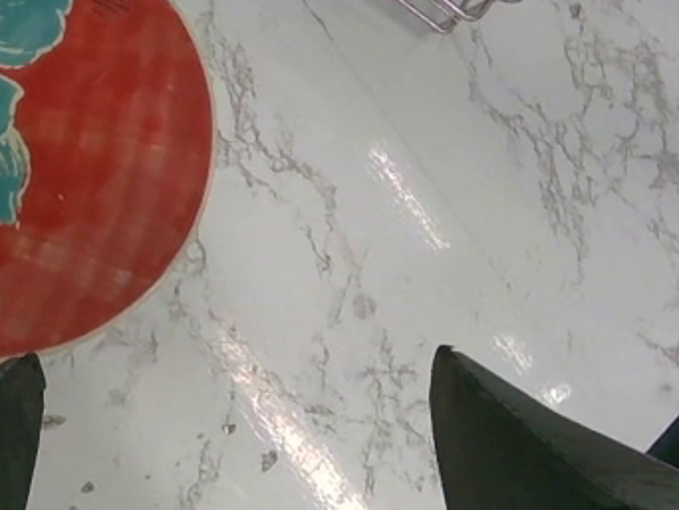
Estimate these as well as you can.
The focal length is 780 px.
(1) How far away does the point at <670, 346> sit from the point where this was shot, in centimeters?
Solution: Depth: 48.7 centimeters.
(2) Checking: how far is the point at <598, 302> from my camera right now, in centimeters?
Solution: Approximately 47.1 centimeters.
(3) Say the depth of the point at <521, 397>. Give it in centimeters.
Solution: I'd estimate 11.6 centimeters.
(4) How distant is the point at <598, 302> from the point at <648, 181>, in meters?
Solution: ~0.090 meters
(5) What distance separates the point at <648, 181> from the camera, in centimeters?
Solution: Roughly 50.6 centimeters from the viewpoint.
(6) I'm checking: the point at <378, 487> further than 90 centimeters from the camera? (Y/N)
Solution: N
